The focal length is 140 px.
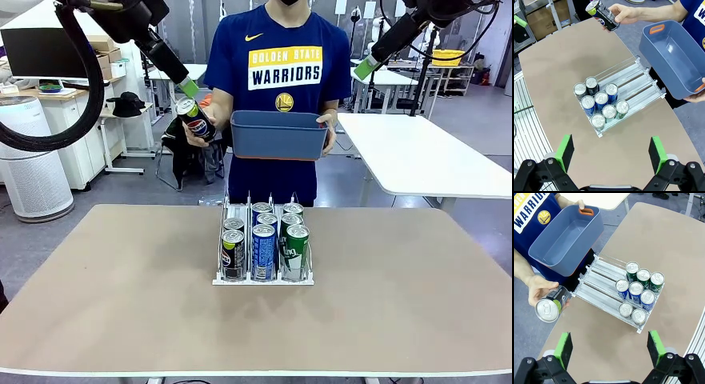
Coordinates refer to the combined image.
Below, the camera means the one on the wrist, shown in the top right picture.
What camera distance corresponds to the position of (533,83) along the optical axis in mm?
696

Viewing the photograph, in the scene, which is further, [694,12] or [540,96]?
[540,96]

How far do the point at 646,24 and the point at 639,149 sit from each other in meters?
2.008

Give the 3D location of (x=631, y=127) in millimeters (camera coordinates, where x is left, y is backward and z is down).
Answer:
(-101, -637, 148)

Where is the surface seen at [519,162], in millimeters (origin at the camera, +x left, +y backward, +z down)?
(544, -673, 401)

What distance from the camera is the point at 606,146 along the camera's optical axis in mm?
608

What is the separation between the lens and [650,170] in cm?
57.3

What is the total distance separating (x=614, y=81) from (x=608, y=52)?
18.8 centimetres

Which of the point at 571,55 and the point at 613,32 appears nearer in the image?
the point at 571,55

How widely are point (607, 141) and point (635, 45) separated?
1.598 m

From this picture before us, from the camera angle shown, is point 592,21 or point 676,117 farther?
point 592,21

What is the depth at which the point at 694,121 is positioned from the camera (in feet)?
5.277

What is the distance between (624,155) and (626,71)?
412 mm

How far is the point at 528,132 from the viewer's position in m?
0.737

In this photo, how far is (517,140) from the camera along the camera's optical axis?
28.20 inches

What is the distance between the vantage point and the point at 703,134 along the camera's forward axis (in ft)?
5.109

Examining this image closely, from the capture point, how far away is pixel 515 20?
8.88 inches
